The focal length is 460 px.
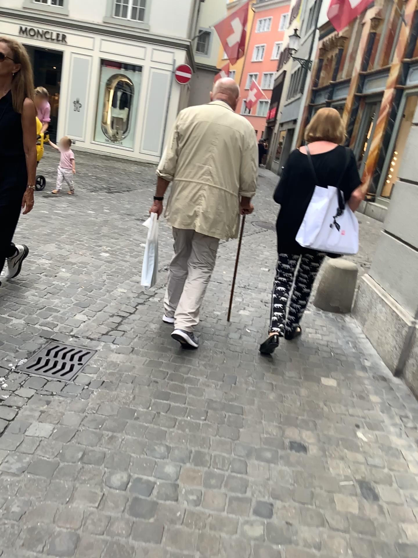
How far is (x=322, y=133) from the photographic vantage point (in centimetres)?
281

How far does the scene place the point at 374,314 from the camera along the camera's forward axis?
339 cm

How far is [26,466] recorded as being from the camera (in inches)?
71.7

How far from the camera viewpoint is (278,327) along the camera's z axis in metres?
2.96

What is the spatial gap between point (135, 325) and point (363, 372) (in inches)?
61.1

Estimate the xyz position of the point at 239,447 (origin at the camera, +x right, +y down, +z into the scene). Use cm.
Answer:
(14, 79, 210)

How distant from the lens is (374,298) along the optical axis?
11.3 ft

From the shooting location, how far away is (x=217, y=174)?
108 inches

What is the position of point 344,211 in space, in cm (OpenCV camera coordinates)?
(84, -38, 285)

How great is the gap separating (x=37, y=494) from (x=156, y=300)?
6.81ft

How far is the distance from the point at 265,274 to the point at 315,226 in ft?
7.12

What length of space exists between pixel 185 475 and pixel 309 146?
78.1 inches

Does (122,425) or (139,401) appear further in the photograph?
(139,401)

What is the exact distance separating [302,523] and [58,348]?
167 centimetres

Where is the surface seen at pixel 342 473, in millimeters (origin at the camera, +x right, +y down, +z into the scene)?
(584, 873, 2023)

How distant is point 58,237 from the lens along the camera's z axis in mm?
4730

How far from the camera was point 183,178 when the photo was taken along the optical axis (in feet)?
9.19

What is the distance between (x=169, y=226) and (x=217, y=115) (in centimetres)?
73

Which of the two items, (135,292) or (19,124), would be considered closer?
(19,124)

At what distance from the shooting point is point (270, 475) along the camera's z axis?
1942 mm

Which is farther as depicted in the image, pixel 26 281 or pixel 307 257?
pixel 26 281

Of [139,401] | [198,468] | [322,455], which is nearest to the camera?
[198,468]

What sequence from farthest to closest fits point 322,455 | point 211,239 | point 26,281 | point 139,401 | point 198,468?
point 26,281 → point 211,239 → point 139,401 → point 322,455 → point 198,468
